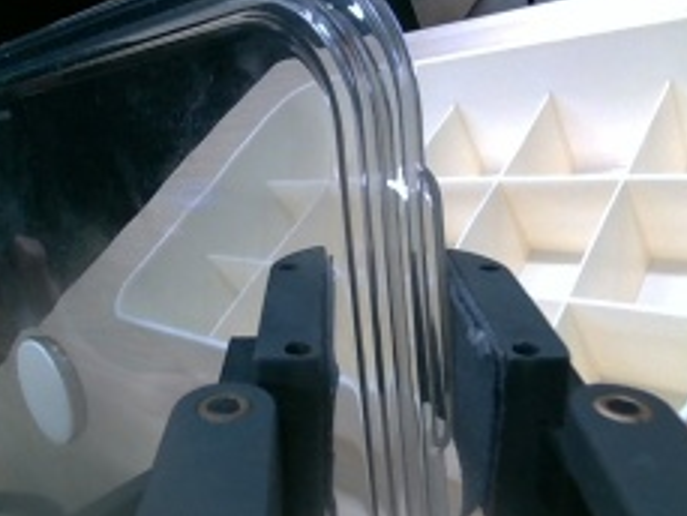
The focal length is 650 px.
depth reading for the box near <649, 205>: 264 mm.
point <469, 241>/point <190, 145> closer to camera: Point <190, 145>.
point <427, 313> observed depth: 100 mm.
